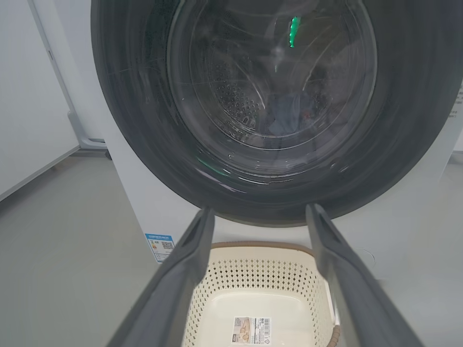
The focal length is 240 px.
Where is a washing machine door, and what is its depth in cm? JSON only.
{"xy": [139, 120], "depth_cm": 39.2}
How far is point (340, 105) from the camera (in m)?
0.391
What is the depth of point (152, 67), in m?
0.369
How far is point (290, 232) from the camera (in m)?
0.511
